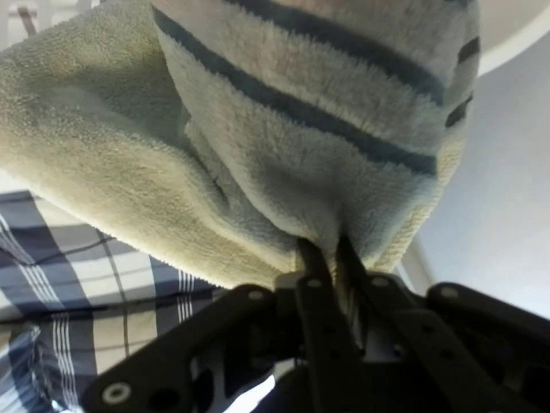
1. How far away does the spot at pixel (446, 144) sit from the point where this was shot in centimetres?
16.0 cm
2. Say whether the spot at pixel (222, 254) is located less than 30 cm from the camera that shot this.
Yep
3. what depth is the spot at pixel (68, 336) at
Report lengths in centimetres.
102.9 cm
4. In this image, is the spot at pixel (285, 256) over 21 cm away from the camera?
Nope
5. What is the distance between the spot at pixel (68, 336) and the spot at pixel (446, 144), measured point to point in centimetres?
110.5 cm
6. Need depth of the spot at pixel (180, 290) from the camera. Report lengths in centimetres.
111.2 cm
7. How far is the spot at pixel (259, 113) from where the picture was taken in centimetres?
14.8 cm
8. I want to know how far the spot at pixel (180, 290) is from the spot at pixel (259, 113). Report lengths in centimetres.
102.8 cm
